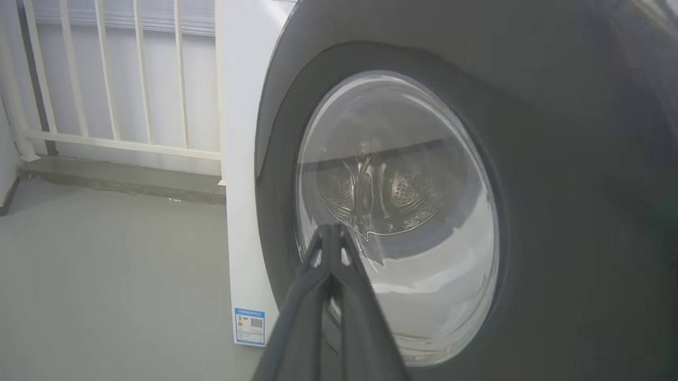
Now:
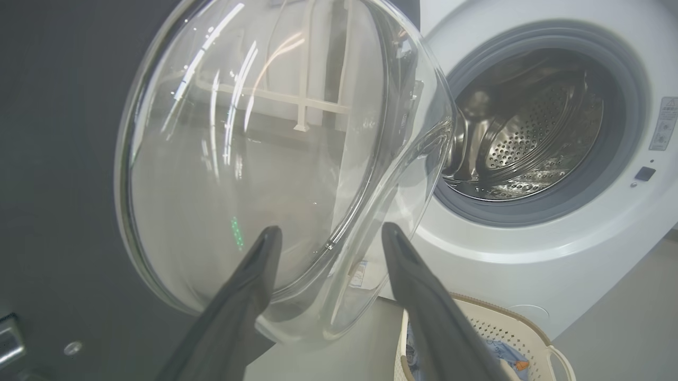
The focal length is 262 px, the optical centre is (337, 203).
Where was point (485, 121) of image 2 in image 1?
[382, 164]
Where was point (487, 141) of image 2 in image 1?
[388, 181]
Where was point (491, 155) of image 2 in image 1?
[395, 193]
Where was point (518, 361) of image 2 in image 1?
out of view
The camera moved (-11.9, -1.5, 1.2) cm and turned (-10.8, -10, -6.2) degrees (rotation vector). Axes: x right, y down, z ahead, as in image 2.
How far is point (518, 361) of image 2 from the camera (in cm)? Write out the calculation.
Match in image 1: out of view, so can't triangulate
Depth: about 51.7 cm
